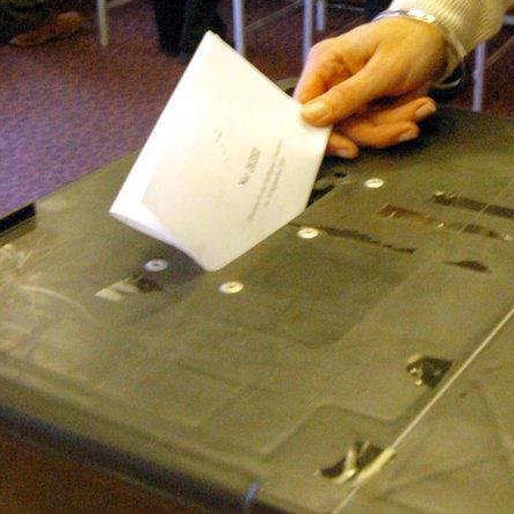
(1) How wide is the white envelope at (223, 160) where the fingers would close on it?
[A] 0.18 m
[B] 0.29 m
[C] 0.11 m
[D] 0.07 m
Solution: [C] 0.11 m
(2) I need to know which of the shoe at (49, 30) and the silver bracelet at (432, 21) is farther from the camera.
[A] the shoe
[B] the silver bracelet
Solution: [A] the shoe
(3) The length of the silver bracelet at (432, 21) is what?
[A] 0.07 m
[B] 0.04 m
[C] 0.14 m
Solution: [A] 0.07 m
